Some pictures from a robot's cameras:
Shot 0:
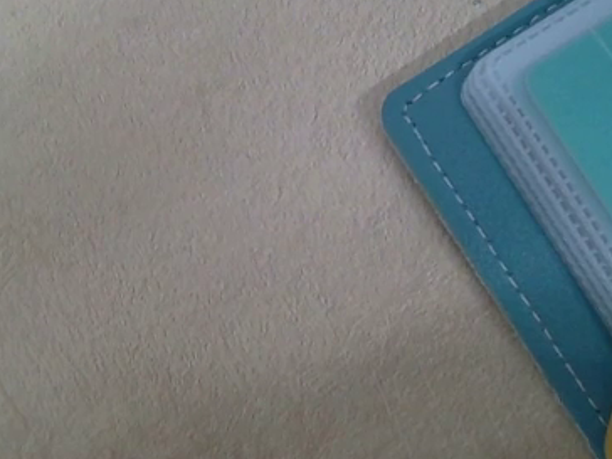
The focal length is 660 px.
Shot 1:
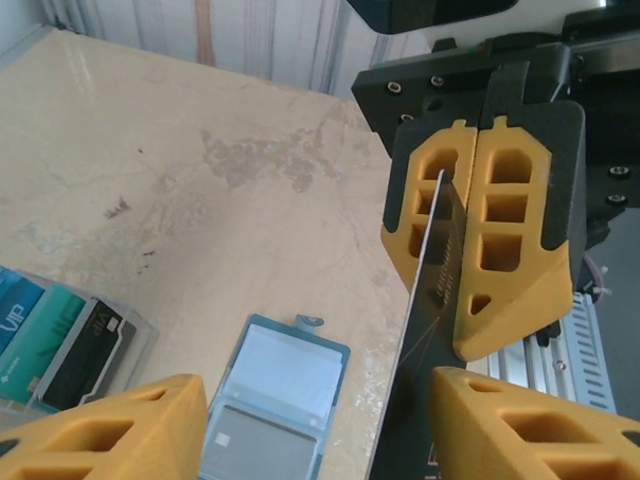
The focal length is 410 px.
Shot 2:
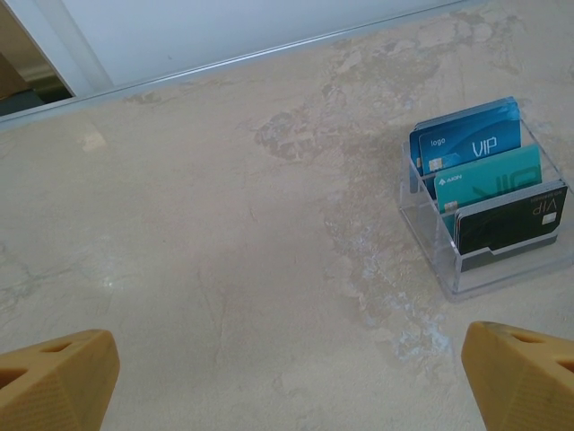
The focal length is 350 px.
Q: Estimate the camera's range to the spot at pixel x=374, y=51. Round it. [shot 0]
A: approximately 11cm
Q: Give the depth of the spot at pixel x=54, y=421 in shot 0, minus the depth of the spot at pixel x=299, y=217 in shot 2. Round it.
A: -22cm
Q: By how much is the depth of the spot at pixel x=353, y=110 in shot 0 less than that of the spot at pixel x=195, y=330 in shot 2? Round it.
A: 17cm
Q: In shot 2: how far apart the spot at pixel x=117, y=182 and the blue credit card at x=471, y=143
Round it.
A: approximately 35cm
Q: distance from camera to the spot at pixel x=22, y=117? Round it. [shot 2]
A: approximately 48cm
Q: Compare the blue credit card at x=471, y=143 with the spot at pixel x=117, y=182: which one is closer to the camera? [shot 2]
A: the blue credit card at x=471, y=143
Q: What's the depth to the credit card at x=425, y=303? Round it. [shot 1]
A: approximately 9cm
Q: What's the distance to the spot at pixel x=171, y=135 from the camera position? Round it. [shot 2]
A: approximately 42cm
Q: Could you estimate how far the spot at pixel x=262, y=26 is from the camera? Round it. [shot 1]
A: approximately 67cm
